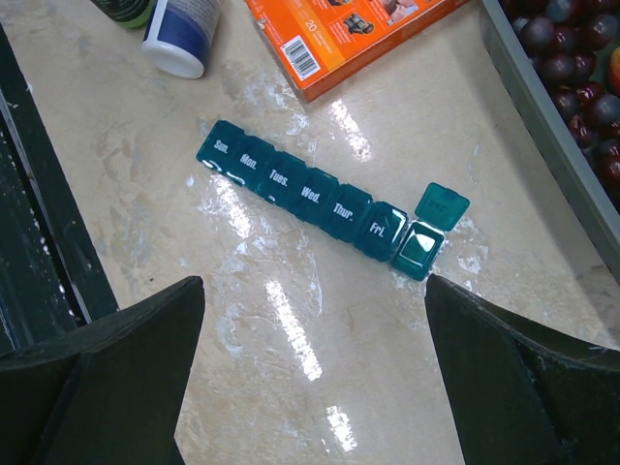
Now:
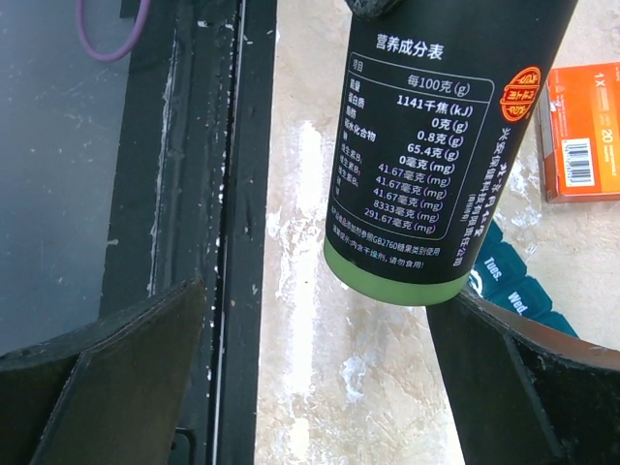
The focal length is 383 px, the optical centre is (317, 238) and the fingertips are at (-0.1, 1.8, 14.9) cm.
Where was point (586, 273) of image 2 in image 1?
[363, 142]
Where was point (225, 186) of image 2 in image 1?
[47, 238]
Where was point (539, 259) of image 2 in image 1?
[322, 151]
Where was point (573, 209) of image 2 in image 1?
[328, 98]
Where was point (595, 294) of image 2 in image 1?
[376, 154]
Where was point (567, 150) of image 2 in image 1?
[287, 53]
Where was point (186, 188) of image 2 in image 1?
[12, 258]
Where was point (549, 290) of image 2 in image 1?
[342, 171]
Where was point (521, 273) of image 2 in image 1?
[304, 168]
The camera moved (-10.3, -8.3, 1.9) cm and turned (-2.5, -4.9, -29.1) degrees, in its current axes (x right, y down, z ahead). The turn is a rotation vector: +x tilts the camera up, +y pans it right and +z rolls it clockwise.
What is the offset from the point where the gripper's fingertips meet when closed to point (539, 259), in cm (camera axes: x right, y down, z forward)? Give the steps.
Match in image 1: (322, 151)
Lens distortion: small
Without the rotation = (322, 151) rotated by (2.5, 4.9, 29.1) degrees = (401, 155)
Disparity in x = 401 − 539 = -138 px
Pixels from centre = 401 − 317 = 84 px
Depth = (focal length × move right − pixels from centre × move ahead) ÷ disparity = (383 × (-10.3) − 84 × 1.9) ÷ (-138) = (-3944.9 − 159.6) ÷ (-138) = -4104.5 ÷ (-138) = 29.7 cm
Right of the camera ≈ 17.4 cm
Down from the camera ≈ 1.6 cm
From the fingertips = (right, down, depth) − fingertips = (17.4, 1.6, 29.7) − (-0.1, 1.8, 14.9) = (17.5, -0.2, 14.8) cm
Would the fingertips close on that exact spot? no
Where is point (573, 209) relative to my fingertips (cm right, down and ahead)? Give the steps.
Match in image 1: (328, 98)
Lens distortion: small
Without the rotation = (328, 98) rotated by (2.5, 4.9, 29.1) degrees = (433, 110)
Disparity in x = 433 − 573 = -140 px
Pixels from centre = 433 − 317 = 116 px
Depth = (focal length × move right − pixels from centre × move ahead) ÷ disparity = (383 × (-10.3) − 116 × 1.9) ÷ (-140) = (-3944.9 − 220.4) ÷ (-140) = -4165.3 ÷ (-140) = 29.8 cm
Right of the camera ≈ 20.3 cm
Down from the camera ≈ -2.3 cm
From the fingertips = (right, down, depth) − fingertips = (20.3, -2.3, 29.8) − (-0.1, 1.8, 14.9) = (20.4, -4.1, 14.9) cm
Would the fingertips close on that exact spot? no
